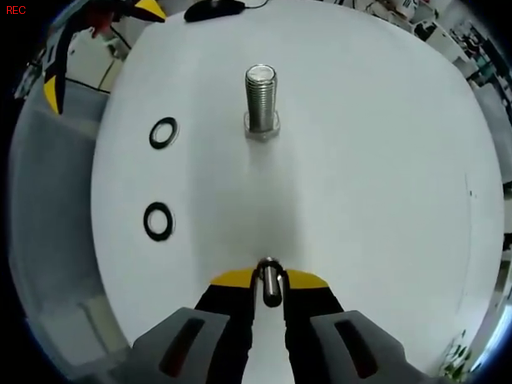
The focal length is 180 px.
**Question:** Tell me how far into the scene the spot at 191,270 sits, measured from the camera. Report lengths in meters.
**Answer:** 0.134 m.

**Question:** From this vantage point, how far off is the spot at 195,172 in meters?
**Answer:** 0.145 m.

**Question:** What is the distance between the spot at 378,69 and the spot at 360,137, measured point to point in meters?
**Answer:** 0.143 m.

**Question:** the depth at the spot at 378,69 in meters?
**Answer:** 0.160 m.

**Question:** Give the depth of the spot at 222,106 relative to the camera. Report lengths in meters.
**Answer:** 0.154 m.

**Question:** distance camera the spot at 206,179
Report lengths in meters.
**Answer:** 0.144 m.

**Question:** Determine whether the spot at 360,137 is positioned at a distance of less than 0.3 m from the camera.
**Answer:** Yes.

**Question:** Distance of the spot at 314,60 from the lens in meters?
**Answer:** 0.161 m.

